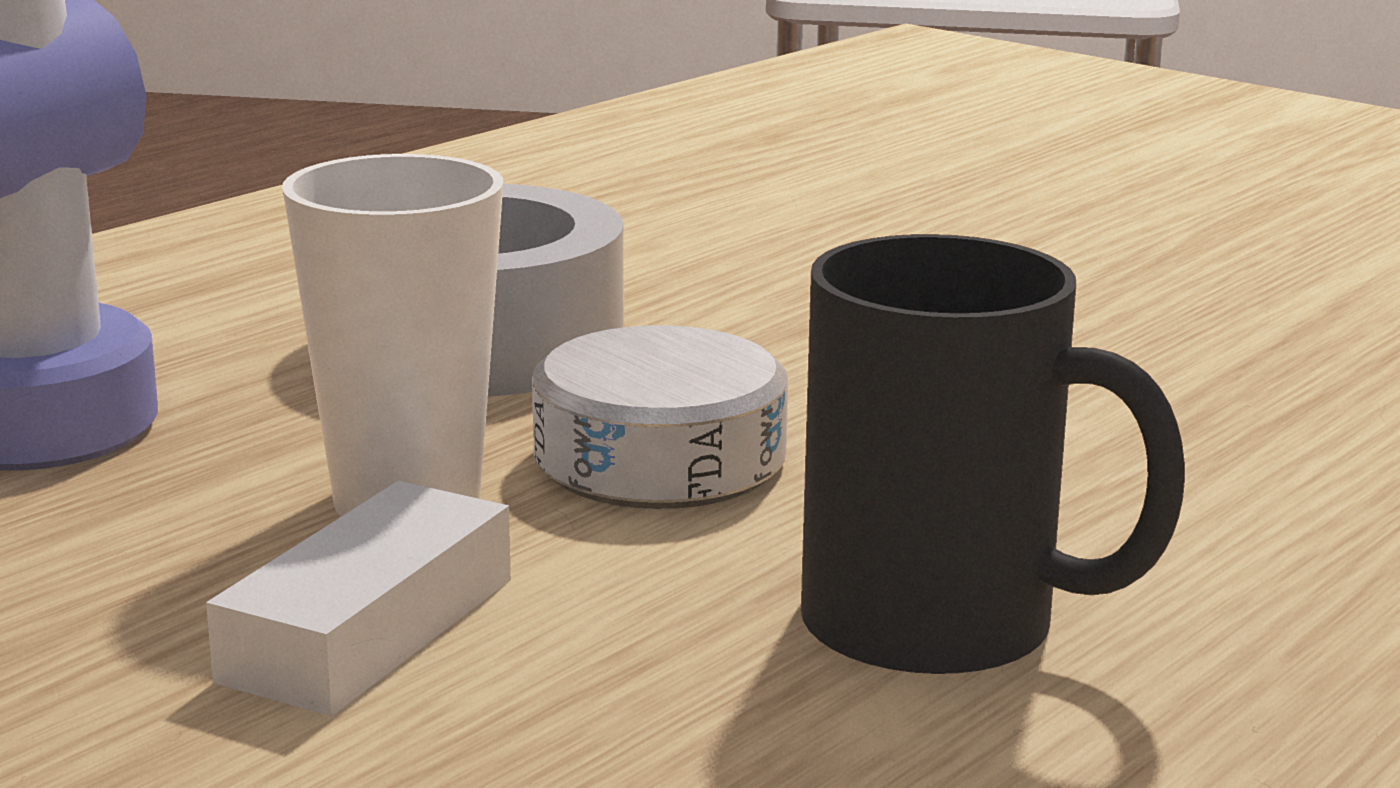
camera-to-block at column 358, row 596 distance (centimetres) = 58.3
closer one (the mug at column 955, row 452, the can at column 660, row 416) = mug
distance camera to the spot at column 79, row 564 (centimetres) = 65.5
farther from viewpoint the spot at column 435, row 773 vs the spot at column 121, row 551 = spot at column 121, row 551
